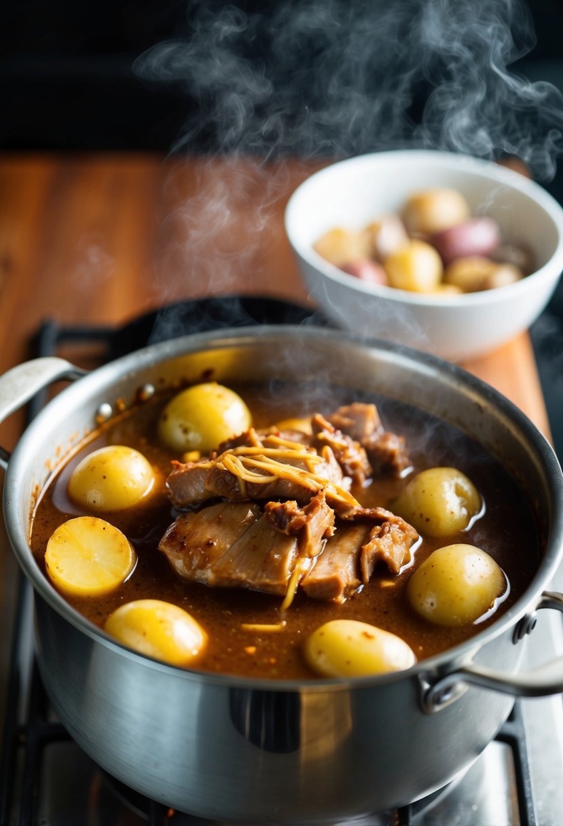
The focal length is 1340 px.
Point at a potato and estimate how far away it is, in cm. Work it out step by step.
Location: (356, 650)
Edges: (303, 646), (413, 654)
Apparent size = √((413 - 303)² + (654 - 646)²) = 110 px
True size ≈ 4.8 cm
Depth = focal length × true size / apparent size = 1340 × 4.8 / 110 = 58.5 cm
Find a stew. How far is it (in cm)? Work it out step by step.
Location: (299, 601)
Edges: (34, 527), (534, 535)
Apparent size = √((534 - 34)² + (535 - 527)²) = 500 px
True size ≈ 24.4 cm
Depth = focal length × true size / apparent size = 1340 × 24.4 / 500 = 65.4 cm
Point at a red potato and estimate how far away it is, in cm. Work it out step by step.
Location: (468, 240)
Edges: (436, 248), (500, 231)
Apparent size = √((500 - 436)² + (248 - 231)²) = 66 px
True size ≈ 4.5 cm
Depth = focal length × true size / apparent size = 1340 × 4.5 / 66 = 91.4 cm
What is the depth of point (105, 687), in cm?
56.7
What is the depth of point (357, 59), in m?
1.175
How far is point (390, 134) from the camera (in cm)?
119.8
